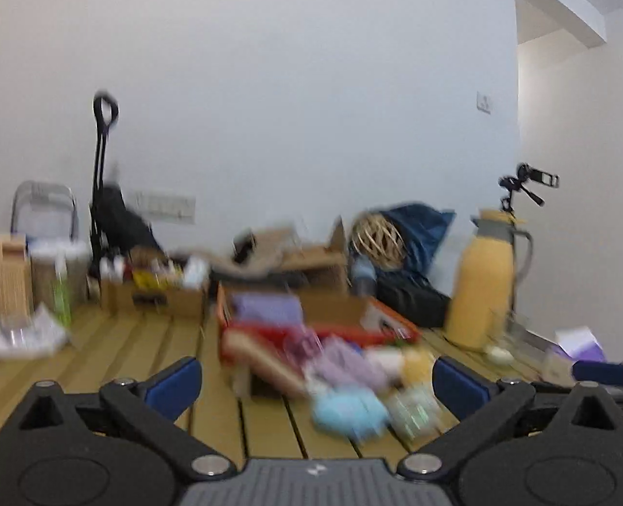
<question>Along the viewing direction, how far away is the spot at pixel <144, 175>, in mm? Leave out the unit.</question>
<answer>1153</answer>
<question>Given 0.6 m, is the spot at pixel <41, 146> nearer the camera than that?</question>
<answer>no</answer>
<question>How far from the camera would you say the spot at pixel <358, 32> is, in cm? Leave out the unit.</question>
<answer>125.9</answer>
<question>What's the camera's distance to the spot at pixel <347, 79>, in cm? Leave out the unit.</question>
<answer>127.7</answer>
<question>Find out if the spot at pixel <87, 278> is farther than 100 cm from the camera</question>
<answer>no</answer>
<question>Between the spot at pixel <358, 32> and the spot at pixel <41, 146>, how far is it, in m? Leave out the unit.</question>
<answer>1.300</answer>
